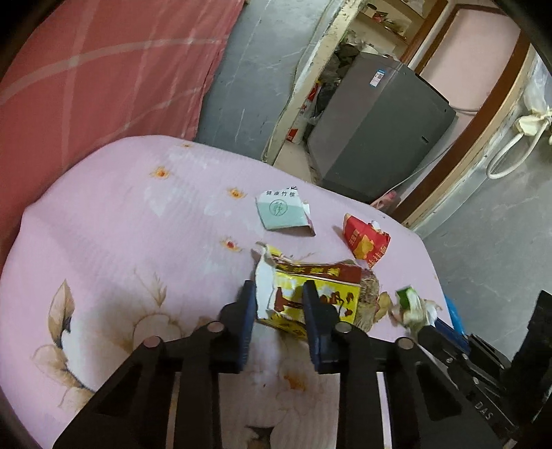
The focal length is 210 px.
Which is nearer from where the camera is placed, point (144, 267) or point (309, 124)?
point (144, 267)

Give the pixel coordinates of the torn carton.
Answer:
(321, 294)

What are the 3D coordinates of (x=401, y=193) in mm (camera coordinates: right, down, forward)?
(712, -224, 1052)

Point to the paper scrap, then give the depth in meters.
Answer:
(281, 216), 0.168 meters

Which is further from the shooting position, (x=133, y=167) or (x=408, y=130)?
(x=408, y=130)

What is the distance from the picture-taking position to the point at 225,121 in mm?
528

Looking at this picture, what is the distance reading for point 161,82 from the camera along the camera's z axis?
0.650ft

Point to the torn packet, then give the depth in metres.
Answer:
[366,242], 0.175 metres

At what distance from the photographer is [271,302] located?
0.369 ft

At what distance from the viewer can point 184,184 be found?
14.7 cm

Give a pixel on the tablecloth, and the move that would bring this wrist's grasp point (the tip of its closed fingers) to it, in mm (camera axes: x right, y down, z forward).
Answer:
(121, 214), offset (-101, -47, -20)

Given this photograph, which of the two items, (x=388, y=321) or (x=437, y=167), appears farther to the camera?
(x=437, y=167)

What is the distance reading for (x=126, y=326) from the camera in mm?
77

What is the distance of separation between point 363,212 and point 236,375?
0.226m

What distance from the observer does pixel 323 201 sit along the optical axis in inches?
8.77

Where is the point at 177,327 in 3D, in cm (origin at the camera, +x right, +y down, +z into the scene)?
(-5.1, 4.9, 9.2)

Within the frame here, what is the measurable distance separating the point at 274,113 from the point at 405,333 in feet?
1.875

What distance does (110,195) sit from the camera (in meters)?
0.113

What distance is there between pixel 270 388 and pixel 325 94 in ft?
5.067

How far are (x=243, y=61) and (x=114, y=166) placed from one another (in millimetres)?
461

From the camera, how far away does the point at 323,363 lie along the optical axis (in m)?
0.066
